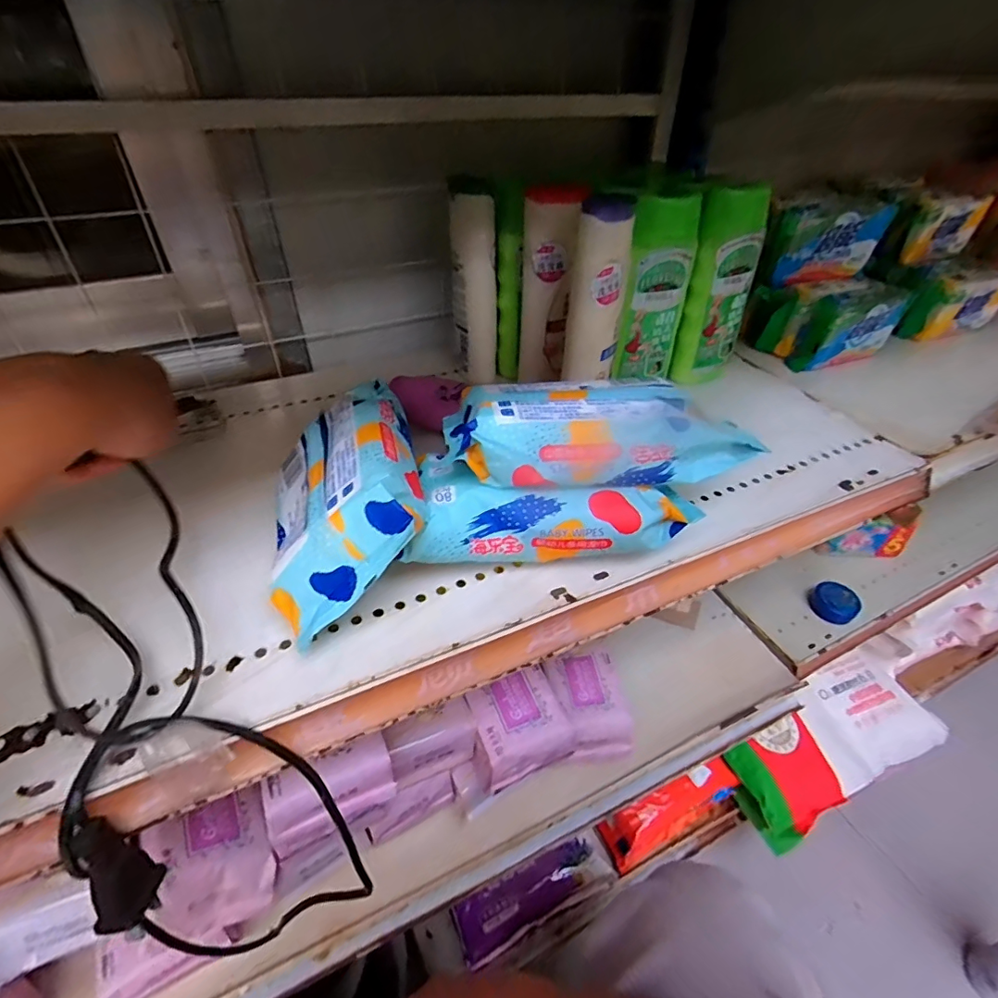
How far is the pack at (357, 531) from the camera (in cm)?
29.5
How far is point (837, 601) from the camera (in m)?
0.648
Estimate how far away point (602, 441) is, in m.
0.290
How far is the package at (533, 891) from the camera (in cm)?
64.8
